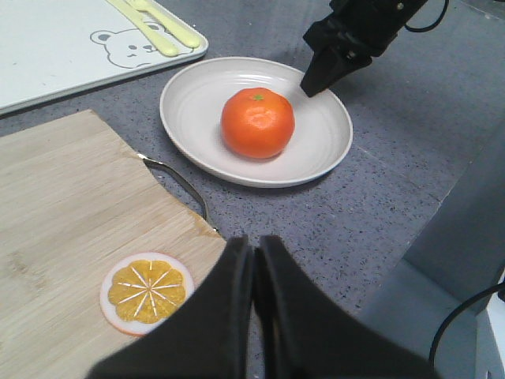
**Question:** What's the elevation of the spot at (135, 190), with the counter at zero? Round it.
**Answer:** around 2 cm

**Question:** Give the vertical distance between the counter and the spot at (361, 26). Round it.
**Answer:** around 12 cm

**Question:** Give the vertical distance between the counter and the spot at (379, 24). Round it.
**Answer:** around 12 cm

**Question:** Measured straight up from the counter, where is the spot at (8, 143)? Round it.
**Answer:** around 2 cm

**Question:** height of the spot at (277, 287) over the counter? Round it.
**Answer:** around 18 cm

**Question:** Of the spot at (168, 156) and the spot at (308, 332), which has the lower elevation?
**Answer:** the spot at (168, 156)

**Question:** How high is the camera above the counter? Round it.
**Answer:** around 26 cm

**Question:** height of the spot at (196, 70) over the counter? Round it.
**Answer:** around 3 cm

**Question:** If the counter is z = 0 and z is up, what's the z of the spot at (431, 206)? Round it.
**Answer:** around 0 cm

